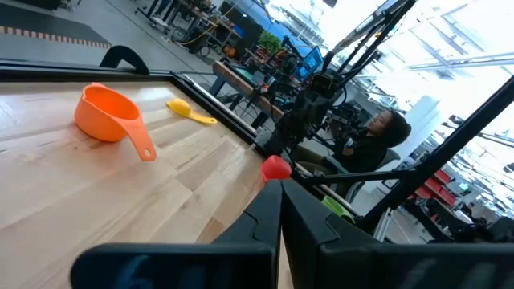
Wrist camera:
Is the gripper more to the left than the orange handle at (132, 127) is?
No
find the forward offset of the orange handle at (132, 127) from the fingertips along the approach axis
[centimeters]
Estimated 24 centimeters.
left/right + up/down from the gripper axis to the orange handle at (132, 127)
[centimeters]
It's 18 centimeters to the left and 4 centimeters down in the gripper's frame.
